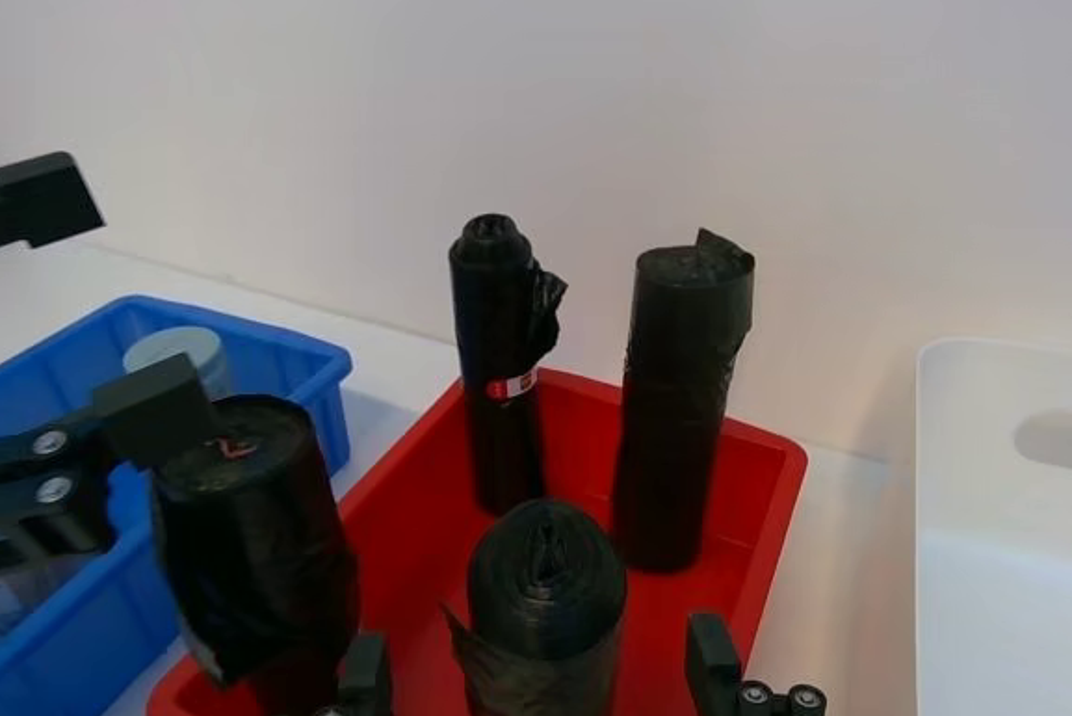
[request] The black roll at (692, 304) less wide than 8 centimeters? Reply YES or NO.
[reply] YES
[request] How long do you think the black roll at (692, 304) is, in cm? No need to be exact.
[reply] about 16 centimeters
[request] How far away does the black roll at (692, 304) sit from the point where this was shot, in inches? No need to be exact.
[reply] about 11 inches
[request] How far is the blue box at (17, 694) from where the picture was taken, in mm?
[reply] about 271 millimeters
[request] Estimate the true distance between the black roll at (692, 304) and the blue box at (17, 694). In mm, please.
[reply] about 293 millimeters
